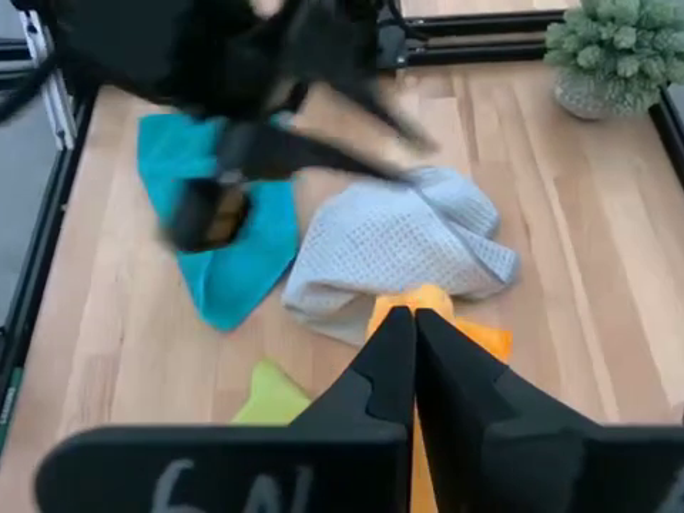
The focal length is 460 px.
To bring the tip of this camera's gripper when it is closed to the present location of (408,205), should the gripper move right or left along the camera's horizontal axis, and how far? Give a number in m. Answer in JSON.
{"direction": "right", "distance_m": 0.049}

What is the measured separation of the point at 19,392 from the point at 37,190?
9.44 inches

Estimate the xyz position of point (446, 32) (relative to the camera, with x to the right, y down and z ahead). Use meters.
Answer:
(0.145, -0.310, 0.623)

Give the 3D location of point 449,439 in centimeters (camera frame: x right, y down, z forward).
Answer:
(1.7, 3.0, 7.3)

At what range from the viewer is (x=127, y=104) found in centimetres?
62.6

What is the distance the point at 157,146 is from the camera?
1.850ft

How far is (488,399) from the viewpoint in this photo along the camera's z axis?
0.205 feet

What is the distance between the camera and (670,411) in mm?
393

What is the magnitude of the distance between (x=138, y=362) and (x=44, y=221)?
21.4 centimetres

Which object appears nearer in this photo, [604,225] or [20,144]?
[604,225]

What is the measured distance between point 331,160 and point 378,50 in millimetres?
452

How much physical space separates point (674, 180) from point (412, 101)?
324 mm

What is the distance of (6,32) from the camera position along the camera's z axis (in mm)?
690

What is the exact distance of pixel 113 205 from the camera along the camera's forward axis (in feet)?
1.823

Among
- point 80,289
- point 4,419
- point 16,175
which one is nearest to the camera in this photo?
point 4,419

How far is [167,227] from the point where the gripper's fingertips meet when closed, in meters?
0.162

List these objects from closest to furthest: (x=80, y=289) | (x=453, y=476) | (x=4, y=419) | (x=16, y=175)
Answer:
(x=453, y=476) < (x=4, y=419) < (x=80, y=289) < (x=16, y=175)

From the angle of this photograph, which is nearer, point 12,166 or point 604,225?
point 604,225

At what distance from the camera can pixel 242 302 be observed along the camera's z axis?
0.482 meters

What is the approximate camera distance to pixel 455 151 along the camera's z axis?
545mm

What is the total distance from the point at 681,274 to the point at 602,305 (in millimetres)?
95

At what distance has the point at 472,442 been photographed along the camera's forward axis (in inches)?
2.44

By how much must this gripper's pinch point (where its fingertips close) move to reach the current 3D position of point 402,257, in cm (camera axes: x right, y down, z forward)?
(4.0, -1.8, 33.5)

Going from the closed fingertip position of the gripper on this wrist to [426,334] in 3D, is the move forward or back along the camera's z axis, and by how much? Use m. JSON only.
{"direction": "back", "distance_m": 0.020}

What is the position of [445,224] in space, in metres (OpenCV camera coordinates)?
(0.102, -0.032, 0.447)

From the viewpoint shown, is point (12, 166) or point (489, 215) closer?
point (489, 215)

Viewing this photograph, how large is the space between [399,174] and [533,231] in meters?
0.326
